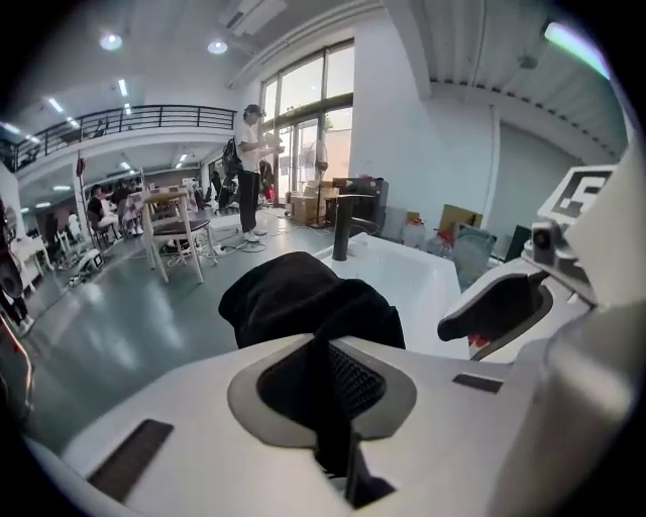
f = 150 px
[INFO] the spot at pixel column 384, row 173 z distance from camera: 229 cm.
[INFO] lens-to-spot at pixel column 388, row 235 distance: 250 cm.
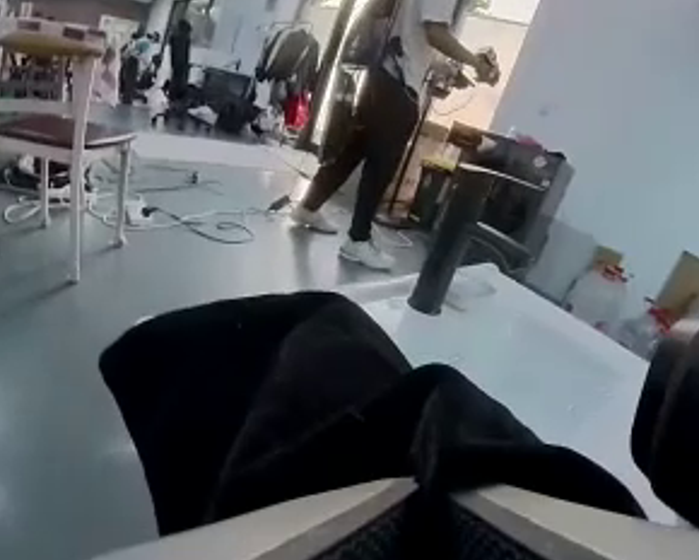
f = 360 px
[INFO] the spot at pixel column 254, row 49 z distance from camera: 484 cm.
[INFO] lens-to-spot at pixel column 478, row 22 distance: 290 cm.
